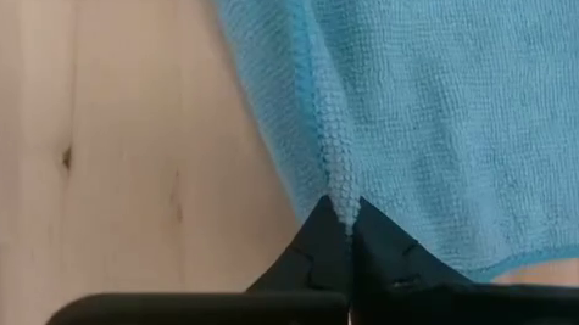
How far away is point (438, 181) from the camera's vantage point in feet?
0.40

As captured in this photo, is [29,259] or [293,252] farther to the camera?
[29,259]

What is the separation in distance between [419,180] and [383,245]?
5.3 centimetres

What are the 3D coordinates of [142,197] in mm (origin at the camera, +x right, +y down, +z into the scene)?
(-44, 11, 120)

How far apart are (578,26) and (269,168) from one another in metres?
0.11

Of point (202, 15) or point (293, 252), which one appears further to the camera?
point (202, 15)

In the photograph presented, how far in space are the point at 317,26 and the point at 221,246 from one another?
7.3 centimetres

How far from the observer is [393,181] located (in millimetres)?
120

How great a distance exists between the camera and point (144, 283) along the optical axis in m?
0.12

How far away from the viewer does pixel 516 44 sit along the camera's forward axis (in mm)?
126

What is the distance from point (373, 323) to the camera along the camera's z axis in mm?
71

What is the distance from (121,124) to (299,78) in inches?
2.18

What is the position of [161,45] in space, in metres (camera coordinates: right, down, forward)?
(-0.039, -0.036, 0.119)

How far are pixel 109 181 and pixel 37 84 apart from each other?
0.04m

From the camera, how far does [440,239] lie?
0.401 feet

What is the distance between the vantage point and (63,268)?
0.12 meters

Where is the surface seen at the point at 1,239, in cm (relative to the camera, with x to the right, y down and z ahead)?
(-8.4, 2.2, 11.8)

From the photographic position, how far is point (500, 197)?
0.13m

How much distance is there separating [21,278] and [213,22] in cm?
9.5

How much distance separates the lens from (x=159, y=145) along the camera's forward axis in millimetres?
120
